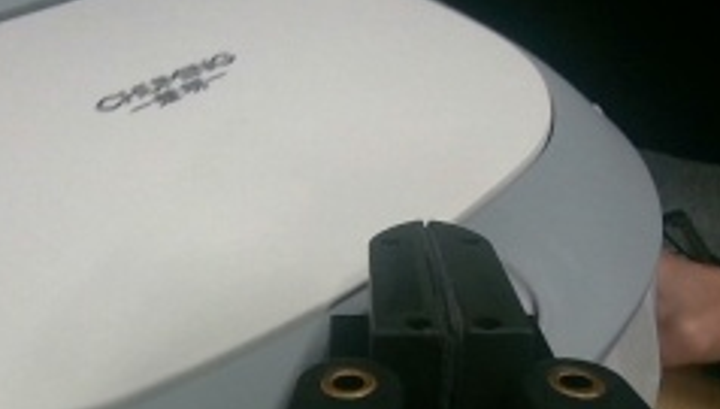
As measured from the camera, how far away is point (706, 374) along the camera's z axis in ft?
1.301

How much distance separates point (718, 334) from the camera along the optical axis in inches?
13.53

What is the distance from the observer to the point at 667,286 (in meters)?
0.352

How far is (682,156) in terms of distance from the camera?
4.283ft

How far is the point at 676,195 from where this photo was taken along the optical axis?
1.300m

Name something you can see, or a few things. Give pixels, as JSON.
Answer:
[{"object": "white lid", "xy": [161, 152]}]

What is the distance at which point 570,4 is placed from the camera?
3.844 feet

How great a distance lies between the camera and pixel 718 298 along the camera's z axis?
1.141 feet

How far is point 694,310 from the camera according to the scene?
344 millimetres
